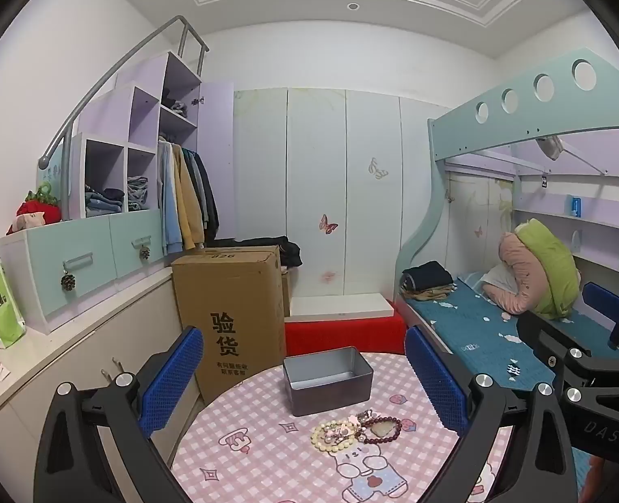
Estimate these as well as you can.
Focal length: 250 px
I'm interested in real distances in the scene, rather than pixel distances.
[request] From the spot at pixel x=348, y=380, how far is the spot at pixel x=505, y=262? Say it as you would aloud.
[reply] One hundred sixty centimetres.
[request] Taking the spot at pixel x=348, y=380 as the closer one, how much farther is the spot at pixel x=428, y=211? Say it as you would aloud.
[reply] One hundred twenty-nine centimetres.
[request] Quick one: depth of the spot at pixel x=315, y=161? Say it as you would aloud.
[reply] One hundred sixty-one centimetres.
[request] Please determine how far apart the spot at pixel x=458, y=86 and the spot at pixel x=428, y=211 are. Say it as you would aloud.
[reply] One hundred eighteen centimetres.
